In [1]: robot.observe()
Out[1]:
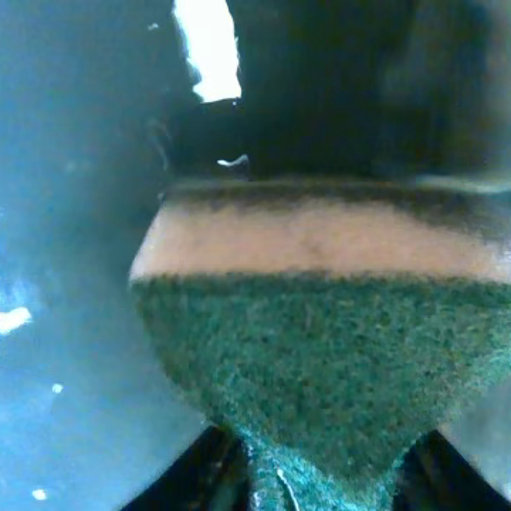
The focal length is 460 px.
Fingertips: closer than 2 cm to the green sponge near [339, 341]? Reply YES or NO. NO
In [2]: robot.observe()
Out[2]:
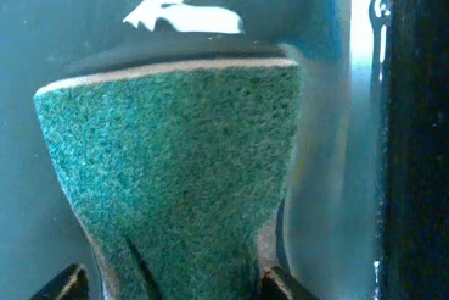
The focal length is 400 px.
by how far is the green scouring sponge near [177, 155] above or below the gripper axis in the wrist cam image 3.6 cm up
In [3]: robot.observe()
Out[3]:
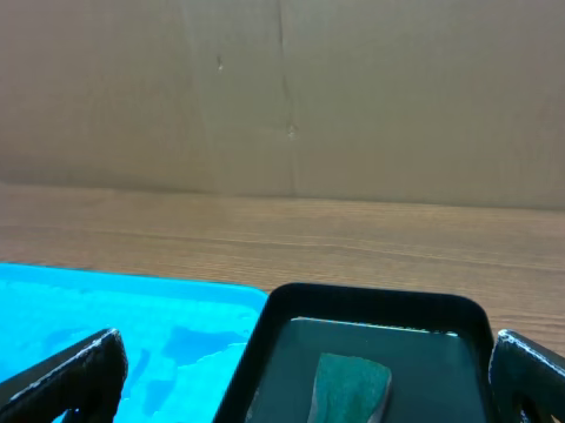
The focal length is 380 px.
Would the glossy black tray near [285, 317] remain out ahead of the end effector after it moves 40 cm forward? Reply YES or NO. NO
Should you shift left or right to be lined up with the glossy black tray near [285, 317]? left
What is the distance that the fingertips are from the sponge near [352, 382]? 20.1 cm
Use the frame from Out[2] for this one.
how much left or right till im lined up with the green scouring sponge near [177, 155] 0.1 cm right
